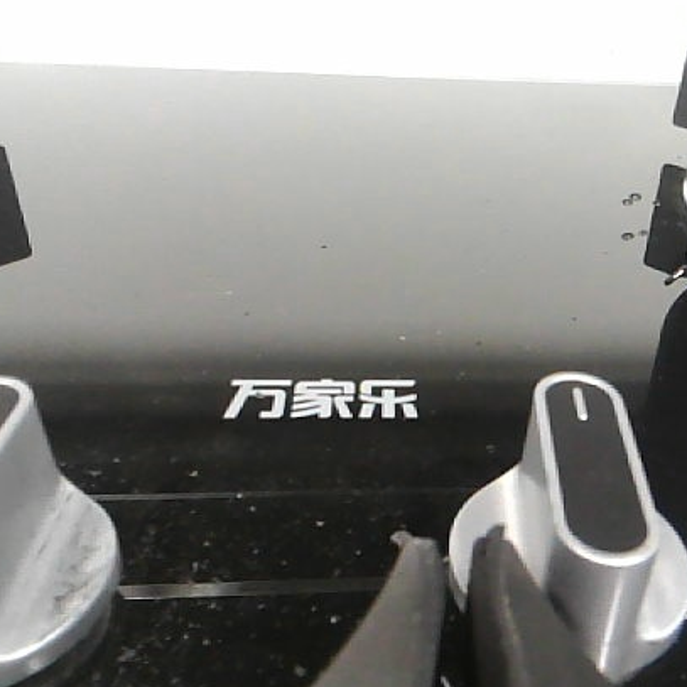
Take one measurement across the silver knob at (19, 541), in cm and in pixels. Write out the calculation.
True span ~ 4.7 cm
Edge pixels: (19, 382), (19, 681)
Apparent span = 681 - 382 = 299 px
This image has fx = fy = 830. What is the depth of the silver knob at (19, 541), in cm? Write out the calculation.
Depth = focal length * true span / apparent span = 830 * 4.7 / 299 = 13.0 cm
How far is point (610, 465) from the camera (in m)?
0.136
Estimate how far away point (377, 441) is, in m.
0.193
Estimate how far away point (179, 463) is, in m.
0.184
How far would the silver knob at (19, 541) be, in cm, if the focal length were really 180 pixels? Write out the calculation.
Depth = focal length * true span / apparent span = 180 * 4.7 / 299 = 2.8 cm
